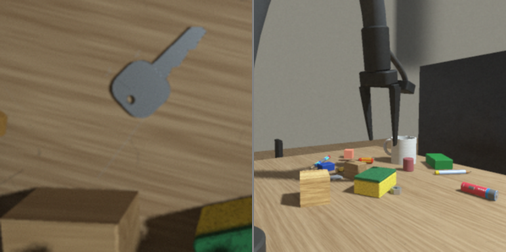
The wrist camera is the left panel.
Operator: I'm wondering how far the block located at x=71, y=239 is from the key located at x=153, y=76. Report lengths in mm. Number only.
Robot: 72
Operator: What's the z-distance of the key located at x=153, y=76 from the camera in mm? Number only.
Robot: 203
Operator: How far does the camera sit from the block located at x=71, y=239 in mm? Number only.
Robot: 191
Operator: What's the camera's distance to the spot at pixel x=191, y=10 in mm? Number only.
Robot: 195
